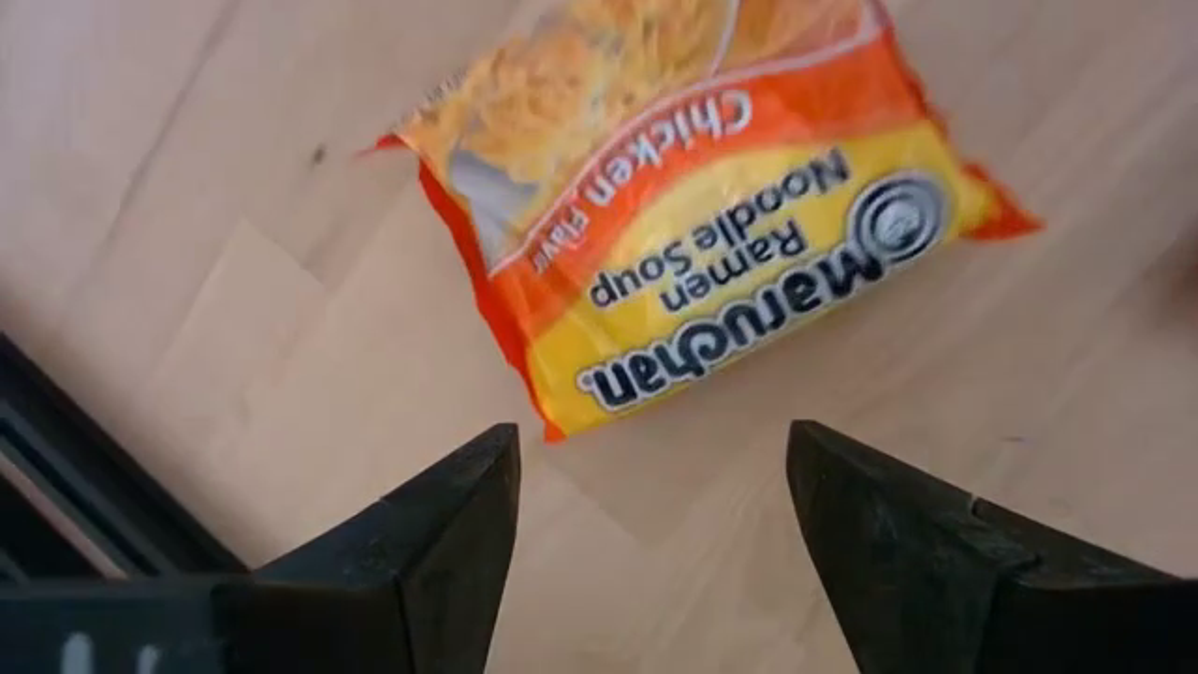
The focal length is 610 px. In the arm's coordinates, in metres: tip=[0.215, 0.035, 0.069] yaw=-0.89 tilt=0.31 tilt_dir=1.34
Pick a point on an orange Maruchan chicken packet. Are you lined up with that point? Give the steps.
Orange Maruchan chicken packet: at (693, 223)
Going straight down, the gripper lands at: (680, 396)
Error right in the picture ~ 0.003 m
Error up in the picture ~ 0.044 m
Picture right, in the arm's axes = (cos(yaw), sin(yaw)) = (cos(-0.89), sin(-0.89)) = (0.629, -0.777)
Picture up, in the arm's axes = (-sin(yaw), cos(yaw)) = (0.777, 0.629)
Move = error right * picture right + error up * picture up = 0.003 * (0.629, -0.777) + 0.044 * (0.777, 0.629) = (0.036, 0.025) m
New position = tip + move = (0.215, 0.035) + (0.036, 0.025) = (0.251, 0.060) m
Length of the move = sqrt(0.036**2 + 0.025**2) = 0.044 m
Lined up (within 0.02 m)? 0.044 >= 0.02, so no
